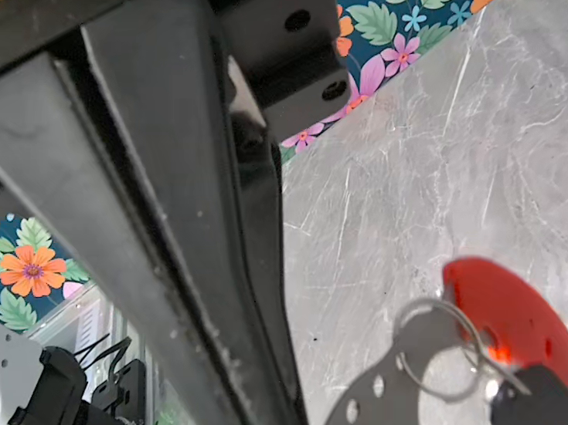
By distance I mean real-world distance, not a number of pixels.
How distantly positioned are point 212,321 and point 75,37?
2.00 inches

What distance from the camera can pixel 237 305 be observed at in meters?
0.086

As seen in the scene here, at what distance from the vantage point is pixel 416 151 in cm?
54.6

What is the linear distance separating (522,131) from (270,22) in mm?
425

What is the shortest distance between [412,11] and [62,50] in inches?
26.93

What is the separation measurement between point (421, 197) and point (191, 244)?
444 millimetres

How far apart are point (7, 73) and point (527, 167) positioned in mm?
446

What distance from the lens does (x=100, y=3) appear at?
8.8 cm

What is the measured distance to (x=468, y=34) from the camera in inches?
24.10

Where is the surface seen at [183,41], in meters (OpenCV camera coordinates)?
(-0.017, -0.028, 0.087)

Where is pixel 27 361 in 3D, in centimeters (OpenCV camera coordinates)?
(-20.7, 11.2, 44.1)

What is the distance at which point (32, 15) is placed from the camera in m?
0.090

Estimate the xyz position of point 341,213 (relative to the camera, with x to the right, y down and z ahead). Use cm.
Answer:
(6.5, -0.1, 56.0)

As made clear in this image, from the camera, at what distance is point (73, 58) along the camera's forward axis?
0.091m

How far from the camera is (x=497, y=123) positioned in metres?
0.501

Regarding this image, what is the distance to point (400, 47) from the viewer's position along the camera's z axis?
2.357 ft

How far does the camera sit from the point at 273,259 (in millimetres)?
113
